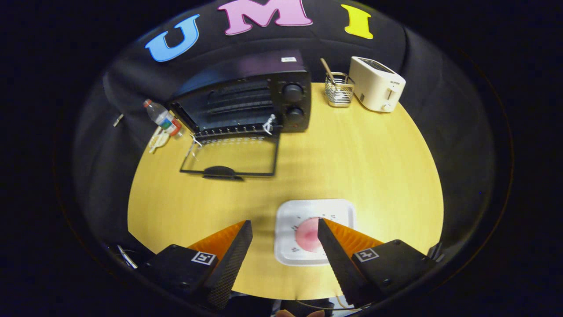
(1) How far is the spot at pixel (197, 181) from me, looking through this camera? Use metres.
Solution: It's 0.341 metres away.
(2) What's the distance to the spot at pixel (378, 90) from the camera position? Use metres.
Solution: I'd say 0.294 metres.
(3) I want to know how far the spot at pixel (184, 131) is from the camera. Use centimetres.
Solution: Somewhere near 42.7 centimetres.
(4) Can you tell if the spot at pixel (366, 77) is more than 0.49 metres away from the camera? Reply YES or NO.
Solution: NO
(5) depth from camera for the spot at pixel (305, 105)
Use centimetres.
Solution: It's about 26.7 centimetres away.
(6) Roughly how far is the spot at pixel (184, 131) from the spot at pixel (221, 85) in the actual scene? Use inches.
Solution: It's about 12.9 inches.
